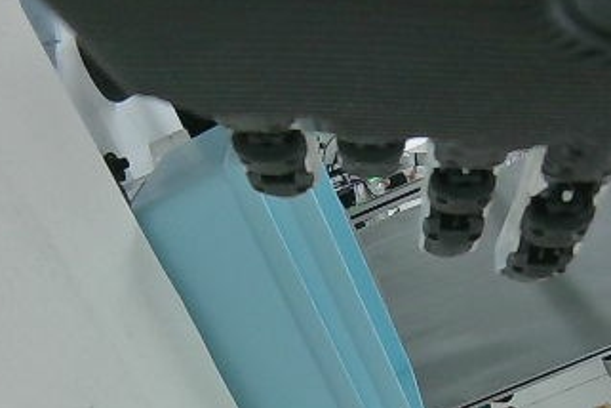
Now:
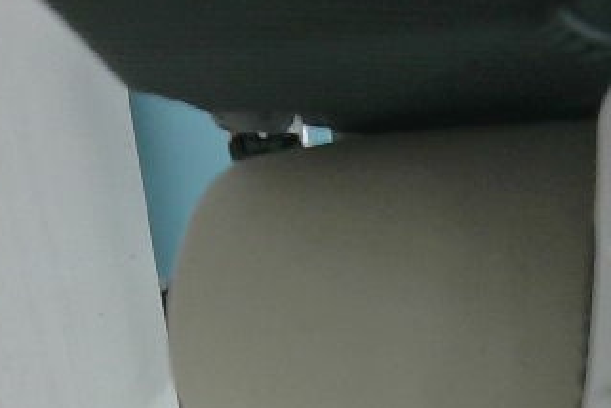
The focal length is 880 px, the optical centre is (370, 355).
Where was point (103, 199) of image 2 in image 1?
out of view
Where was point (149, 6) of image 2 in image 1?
on the gripper
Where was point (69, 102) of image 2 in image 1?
out of view
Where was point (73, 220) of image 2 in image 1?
out of view
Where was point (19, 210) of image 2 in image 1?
out of view
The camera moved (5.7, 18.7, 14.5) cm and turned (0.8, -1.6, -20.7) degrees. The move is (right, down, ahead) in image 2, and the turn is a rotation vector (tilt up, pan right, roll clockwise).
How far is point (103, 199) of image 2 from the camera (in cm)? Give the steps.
Same point in image 1: out of view, so can't triangulate
Depth by eye ≈ 49.3 cm
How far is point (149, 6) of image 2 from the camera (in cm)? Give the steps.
Same point in image 1: it moves with the camera, so can't triangulate
Depth by eye ≈ 8.2 cm
